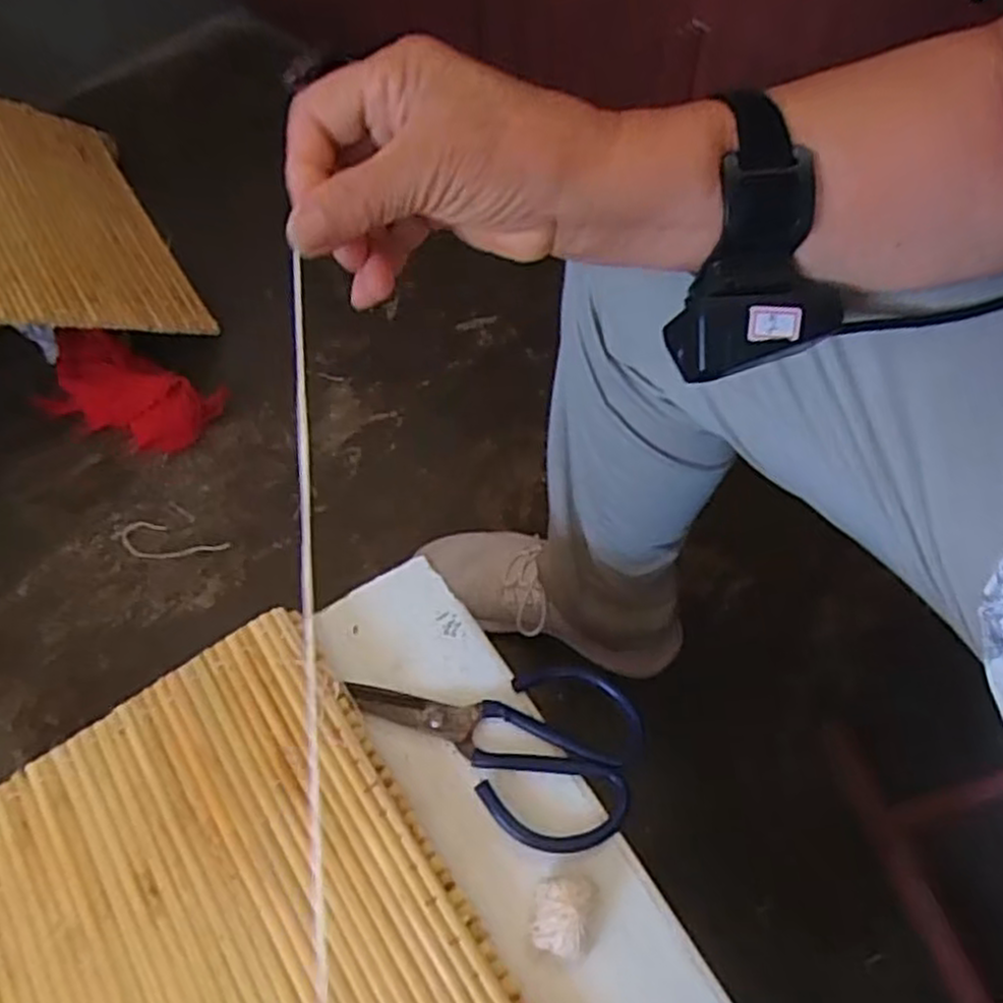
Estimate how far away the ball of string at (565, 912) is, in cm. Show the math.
Endpoints: (565, 875), (564, 960)
Real span ≈ 4.6 cm
Apparent span = √((565 − 564)² + (960 − 875)²) = 85 px
Focal length ≈ 780 px
Depth = focal length × real span / apparent span = 780 × 4.6 / 85 = 42.2 cm
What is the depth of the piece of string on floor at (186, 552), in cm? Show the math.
Endpoints: (121, 528), (224, 551)
Real span ≈ 11.3 cm
Apparent span = √((224 − 121)² + (551 − 528)²) = 106 px
Depth = focal length × real span / apparent span = 780 × 11.3 / 106 = 83.2 cm
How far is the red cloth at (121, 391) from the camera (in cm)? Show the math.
Endpoints: (56, 336), (225, 405)
Real span ≈ 21.2 cm
Apparent span = √((225 − 56)² + (405 − 336)²) = 183 px
Depth = focal length × real span / apparent span = 780 × 21.2 / 183 = 90.4 cm
